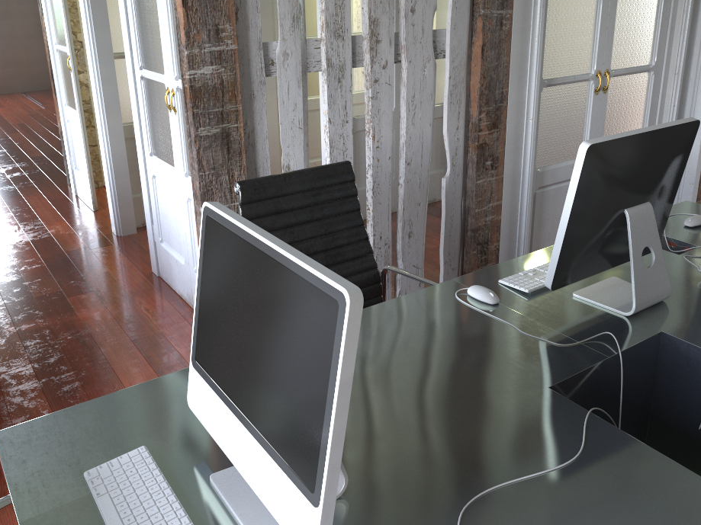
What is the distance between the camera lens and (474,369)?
1590mm

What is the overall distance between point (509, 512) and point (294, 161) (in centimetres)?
160

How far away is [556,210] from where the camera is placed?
3.48 metres

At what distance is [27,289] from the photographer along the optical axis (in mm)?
3774

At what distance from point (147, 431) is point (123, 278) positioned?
265cm

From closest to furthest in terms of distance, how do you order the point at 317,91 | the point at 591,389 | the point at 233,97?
the point at 591,389
the point at 233,97
the point at 317,91

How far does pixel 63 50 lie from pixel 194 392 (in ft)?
13.7

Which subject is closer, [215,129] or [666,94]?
[215,129]

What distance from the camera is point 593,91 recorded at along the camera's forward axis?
10.9ft

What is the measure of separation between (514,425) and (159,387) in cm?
78

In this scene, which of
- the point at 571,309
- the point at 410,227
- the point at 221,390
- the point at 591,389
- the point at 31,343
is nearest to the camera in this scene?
the point at 221,390

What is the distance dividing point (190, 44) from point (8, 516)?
1608 mm

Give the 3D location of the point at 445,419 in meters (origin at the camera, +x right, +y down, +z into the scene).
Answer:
(0.20, 0.32, 1.42)

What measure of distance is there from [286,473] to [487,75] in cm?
222

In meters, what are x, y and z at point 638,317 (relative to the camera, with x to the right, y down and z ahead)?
(0.76, 0.14, 1.80)

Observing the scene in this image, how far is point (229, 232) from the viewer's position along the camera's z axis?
1.15 m

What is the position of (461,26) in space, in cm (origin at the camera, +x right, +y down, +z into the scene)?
(46, -97, 272)

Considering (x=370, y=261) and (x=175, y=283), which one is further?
(x=175, y=283)

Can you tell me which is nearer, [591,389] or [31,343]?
[591,389]

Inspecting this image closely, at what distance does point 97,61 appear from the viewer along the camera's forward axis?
4.06m

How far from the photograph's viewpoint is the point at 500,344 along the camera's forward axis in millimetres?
1688

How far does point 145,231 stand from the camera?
459cm

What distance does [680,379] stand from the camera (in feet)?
5.67
